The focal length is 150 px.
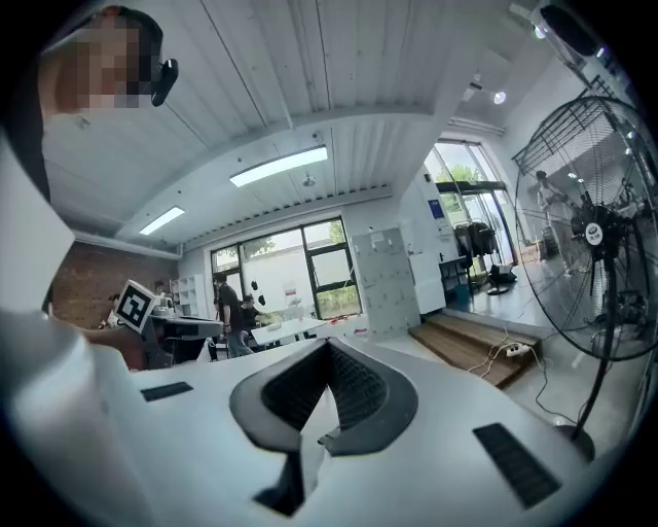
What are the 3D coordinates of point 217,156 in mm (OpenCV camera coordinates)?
(-1277, -1243, 1381)

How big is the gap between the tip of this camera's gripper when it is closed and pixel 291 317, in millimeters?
2883

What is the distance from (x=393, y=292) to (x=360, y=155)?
7.676ft

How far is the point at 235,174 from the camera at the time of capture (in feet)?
5.20

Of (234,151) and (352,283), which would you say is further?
(352,283)

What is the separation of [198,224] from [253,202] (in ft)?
5.07

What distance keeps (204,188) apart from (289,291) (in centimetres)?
237.4

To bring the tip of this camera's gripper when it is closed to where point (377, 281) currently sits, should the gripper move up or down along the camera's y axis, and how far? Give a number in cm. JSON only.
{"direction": "down", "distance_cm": 26.2}

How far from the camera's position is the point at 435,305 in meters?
2.36

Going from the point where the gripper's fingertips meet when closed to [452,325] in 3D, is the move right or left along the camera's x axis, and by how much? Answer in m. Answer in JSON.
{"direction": "right", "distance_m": 1.754}

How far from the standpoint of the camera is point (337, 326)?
2.59m

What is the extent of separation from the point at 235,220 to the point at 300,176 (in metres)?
1.96

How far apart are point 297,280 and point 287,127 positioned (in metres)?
2.89

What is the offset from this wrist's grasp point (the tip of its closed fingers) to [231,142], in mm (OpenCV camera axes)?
(-1108, -1472, 1276)

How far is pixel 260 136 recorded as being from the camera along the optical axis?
1348 mm

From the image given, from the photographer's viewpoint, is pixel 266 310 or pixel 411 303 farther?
pixel 266 310

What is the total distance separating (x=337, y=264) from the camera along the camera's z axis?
3.51 meters

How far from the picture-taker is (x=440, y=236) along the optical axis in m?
2.99

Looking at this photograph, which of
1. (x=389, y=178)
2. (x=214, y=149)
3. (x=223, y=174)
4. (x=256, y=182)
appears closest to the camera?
(x=214, y=149)

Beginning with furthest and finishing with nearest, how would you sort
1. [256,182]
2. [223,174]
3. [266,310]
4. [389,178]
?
[266,310]
[389,178]
[256,182]
[223,174]

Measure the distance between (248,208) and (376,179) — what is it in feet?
8.98

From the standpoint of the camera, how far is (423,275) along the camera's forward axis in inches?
97.32

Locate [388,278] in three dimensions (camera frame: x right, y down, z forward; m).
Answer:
(1.061, 0.263, 2.576)

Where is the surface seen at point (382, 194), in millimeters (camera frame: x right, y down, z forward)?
(1239, -1527, 3150)

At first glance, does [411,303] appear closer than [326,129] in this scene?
No

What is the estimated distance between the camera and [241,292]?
3.66 meters

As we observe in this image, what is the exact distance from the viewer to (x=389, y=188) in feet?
10.34
